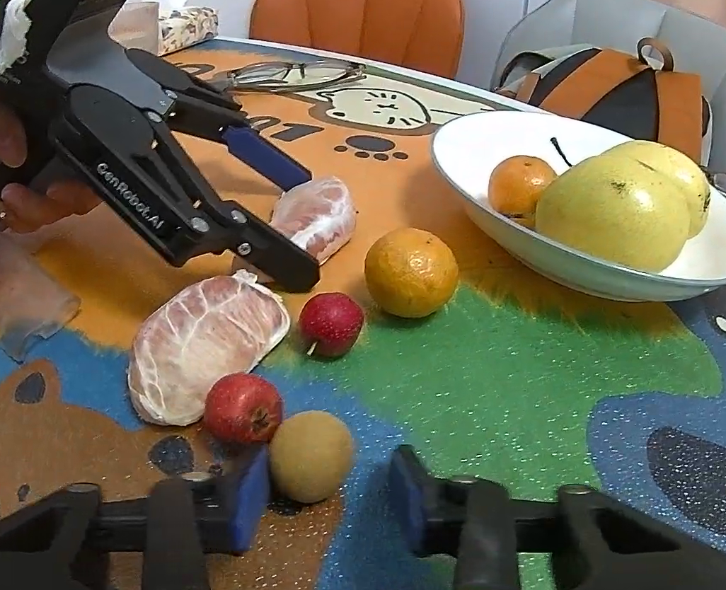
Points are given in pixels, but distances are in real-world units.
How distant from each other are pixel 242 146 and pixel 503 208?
0.15 m

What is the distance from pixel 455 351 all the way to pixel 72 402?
0.15 meters

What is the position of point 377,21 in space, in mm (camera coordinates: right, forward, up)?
(39, 1071, 613)

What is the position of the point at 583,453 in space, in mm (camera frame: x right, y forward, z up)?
(82, 176, -57)

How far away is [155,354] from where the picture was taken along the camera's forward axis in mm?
171

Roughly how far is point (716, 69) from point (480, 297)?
0.72 metres

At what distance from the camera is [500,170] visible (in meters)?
0.27

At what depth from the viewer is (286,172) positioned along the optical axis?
296mm

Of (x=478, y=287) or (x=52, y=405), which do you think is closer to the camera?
(x=52, y=405)

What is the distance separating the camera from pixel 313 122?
0.41 meters

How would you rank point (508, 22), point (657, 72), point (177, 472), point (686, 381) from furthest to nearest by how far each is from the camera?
point (508, 22), point (657, 72), point (686, 381), point (177, 472)

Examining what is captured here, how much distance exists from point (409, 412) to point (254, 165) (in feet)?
0.57

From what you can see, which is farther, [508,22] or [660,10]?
[508,22]

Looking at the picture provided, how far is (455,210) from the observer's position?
1.017 ft

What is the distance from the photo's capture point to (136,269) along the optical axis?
244mm

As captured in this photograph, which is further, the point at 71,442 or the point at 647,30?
the point at 647,30

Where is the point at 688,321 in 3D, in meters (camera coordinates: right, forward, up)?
(0.175, 0.244, -0.012)

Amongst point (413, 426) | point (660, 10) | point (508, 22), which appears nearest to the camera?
point (413, 426)

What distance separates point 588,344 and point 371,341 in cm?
10.0

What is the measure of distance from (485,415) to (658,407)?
81 mm

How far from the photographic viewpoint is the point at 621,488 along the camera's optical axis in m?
0.16

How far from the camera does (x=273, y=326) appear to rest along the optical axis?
20.5 cm

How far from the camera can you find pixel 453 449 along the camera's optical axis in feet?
0.58
